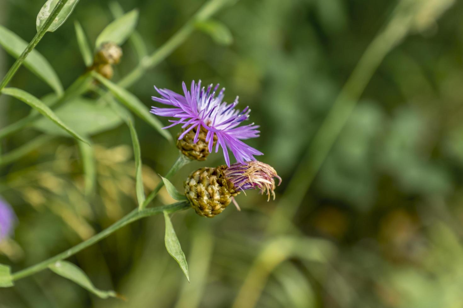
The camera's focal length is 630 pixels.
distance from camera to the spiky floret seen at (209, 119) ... 16.9 centimetres
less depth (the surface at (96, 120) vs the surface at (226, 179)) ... The surface at (226, 179)
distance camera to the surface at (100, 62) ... 17.7 centimetres
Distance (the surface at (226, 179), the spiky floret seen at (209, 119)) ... 1.7 centimetres
